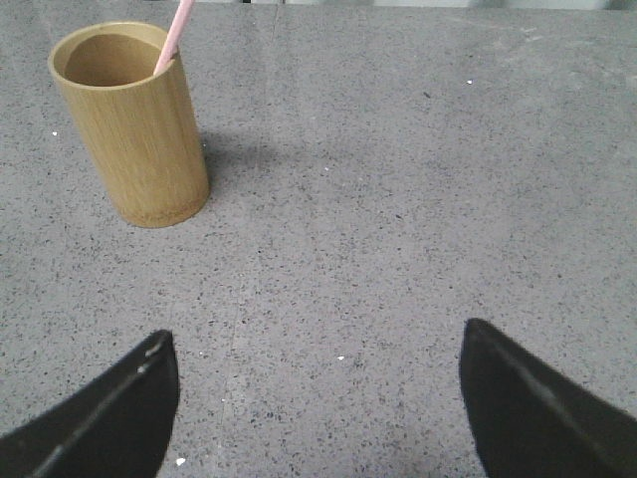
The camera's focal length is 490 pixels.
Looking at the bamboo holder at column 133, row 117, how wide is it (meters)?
0.075 m
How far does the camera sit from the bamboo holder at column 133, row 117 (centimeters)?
30.3 cm
